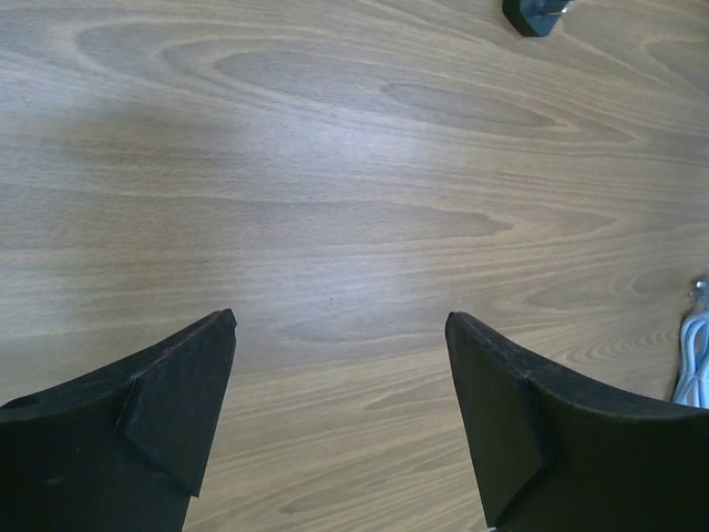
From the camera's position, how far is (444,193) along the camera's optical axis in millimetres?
296

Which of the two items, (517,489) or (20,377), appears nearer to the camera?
(517,489)

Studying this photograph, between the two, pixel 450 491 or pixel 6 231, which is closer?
pixel 6 231

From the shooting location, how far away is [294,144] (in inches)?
9.38

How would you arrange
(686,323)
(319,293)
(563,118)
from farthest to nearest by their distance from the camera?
(686,323), (563,118), (319,293)

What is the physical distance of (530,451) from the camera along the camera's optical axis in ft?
0.265

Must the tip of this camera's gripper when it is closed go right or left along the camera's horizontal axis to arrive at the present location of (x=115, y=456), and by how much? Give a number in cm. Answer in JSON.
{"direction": "left", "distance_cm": 3.7}

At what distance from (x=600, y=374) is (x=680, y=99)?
0.279 m

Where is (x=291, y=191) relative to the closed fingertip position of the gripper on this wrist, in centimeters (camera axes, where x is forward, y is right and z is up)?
(9.5, -3.1, 6.2)

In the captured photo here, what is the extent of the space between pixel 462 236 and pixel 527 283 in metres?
0.090

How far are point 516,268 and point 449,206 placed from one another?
0.093 m

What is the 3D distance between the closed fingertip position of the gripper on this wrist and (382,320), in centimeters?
15.3

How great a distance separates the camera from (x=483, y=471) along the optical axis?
110 mm

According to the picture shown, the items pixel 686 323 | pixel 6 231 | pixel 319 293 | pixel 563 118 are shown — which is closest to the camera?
pixel 6 231

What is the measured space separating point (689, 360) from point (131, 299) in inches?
24.08

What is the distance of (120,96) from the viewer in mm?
194

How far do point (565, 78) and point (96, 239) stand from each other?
12.99 inches

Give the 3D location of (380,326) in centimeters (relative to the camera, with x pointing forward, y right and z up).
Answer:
(30.0, 1.6, -3.7)

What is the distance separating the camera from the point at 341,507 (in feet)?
1.081

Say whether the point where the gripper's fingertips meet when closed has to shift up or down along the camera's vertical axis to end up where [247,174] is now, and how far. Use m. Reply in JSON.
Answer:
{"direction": "up", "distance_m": 0.068}

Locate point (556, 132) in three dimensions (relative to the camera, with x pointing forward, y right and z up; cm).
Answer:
(33.2, 15.3, 10.8)

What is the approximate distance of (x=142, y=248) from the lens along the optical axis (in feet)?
0.708

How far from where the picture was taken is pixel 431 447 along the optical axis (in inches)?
14.19

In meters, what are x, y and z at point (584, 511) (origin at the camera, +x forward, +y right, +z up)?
(0.067, 0.035, -0.037)

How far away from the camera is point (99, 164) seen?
7.78 inches

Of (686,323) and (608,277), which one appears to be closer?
(608,277)

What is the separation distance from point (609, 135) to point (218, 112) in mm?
321
